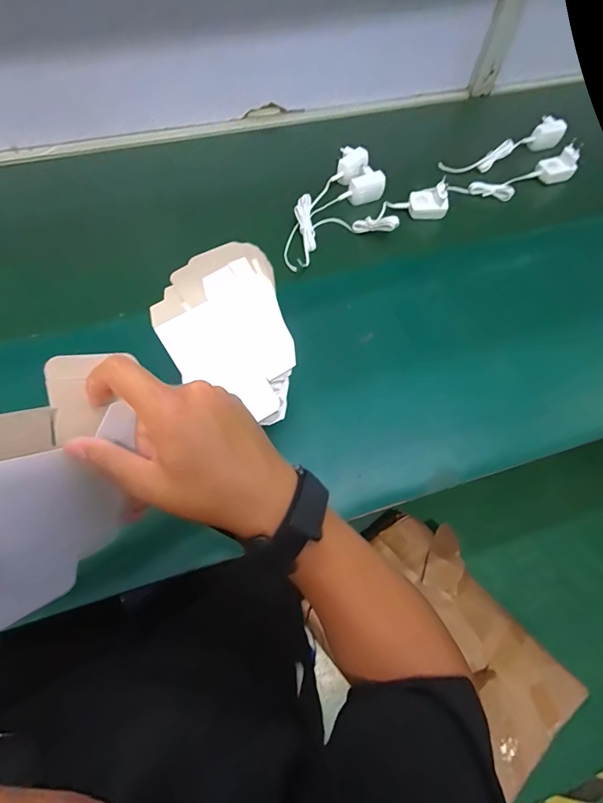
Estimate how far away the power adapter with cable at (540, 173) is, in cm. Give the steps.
Edges: (449, 191), (578, 147)
Actual size ≈ 23.8 cm
Size in the image = √((578 − 449)² + (191 − 147)²) = 136 px
Focal length ≈ 390 px
Depth = focal length × actual size ÷ size in the image = 390 × 23.8 ÷ 136 = 68.2 cm
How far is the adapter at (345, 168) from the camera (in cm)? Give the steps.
Edges: (360, 146), (286, 266)
Actual size ≈ 23.0 cm
Size in the image = √((360 − 286)² + (266 − 146)²) = 141 px
Depth = focal length × actual size ÷ size in the image = 390 × 23.0 ÷ 141 = 63.6 cm
